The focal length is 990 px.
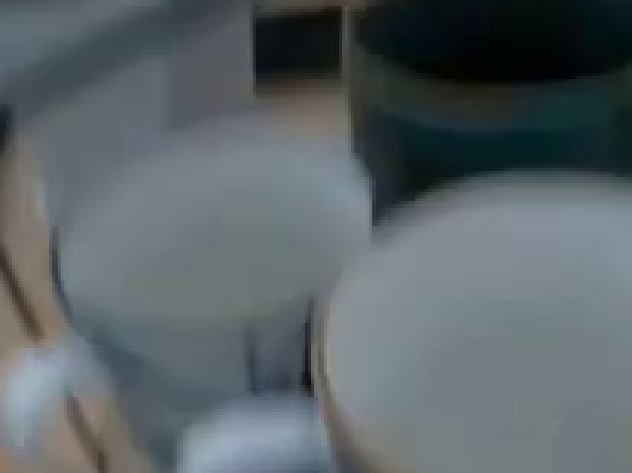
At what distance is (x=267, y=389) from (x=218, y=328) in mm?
19

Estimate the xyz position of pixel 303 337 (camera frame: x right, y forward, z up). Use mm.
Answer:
(-3, 220, -23)

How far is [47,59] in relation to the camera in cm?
41.2

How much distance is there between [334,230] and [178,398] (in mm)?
55

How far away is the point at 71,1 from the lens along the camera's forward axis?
39.5cm

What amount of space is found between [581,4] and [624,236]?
13.6 cm

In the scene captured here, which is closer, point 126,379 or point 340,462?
point 340,462

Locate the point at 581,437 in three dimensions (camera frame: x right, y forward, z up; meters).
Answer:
(0.047, 0.175, -0.036)

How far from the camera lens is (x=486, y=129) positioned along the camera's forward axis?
0.276m

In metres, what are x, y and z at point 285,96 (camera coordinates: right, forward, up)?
(-0.018, 0.568, 0.077)

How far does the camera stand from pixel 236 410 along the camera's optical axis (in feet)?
0.730

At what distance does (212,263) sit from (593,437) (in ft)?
0.335

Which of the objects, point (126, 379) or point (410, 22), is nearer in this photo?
point (126, 379)

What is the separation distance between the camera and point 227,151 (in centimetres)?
27.4

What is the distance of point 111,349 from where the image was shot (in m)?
0.237

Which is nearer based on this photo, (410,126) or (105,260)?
(105,260)

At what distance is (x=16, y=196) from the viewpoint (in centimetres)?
52.4

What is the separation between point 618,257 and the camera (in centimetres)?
20.6

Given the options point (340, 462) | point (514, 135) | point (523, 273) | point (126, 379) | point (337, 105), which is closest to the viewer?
point (340, 462)

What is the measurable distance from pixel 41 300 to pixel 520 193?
296 millimetres

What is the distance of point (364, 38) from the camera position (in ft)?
1.003

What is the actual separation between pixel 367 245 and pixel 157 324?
0.171 feet

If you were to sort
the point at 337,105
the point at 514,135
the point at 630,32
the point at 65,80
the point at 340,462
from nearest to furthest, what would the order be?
the point at 340,462
the point at 514,135
the point at 630,32
the point at 65,80
the point at 337,105
